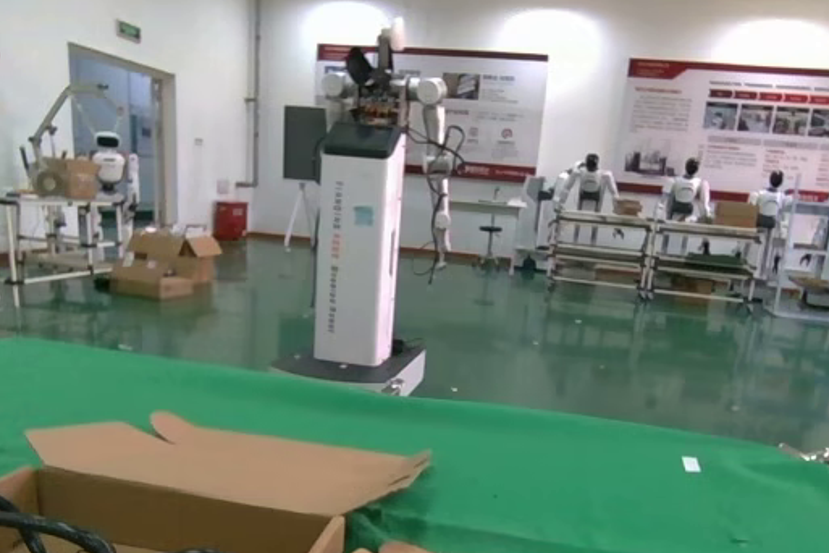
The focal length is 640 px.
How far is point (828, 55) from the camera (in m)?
5.80
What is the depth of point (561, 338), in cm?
438.6
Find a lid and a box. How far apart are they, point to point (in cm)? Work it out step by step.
Lid: at (285, 474), depth ≈ 55.5 cm
Box: at (731, 212), depth ≈ 580.0 cm
Gap across the image ≈ 305.8 cm
Depth gap = 580.0 - 55.5 = 524.5 cm
Straight-line distance = √(gap across the image² + depth gap²) = √(305.8² + 524.5²) = 607.1 cm
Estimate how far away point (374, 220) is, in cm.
250.4
